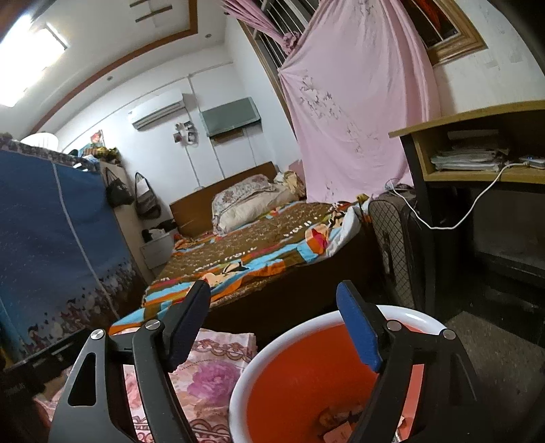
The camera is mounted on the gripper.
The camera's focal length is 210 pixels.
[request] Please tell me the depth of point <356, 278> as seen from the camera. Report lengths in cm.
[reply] 74.8cm
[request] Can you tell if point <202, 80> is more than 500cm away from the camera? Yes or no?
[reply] No
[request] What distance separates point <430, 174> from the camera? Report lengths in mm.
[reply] 409mm
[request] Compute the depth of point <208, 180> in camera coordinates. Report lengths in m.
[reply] 2.551m
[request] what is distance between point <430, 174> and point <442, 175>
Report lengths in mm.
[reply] 45mm
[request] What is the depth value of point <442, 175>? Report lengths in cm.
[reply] 36.6cm
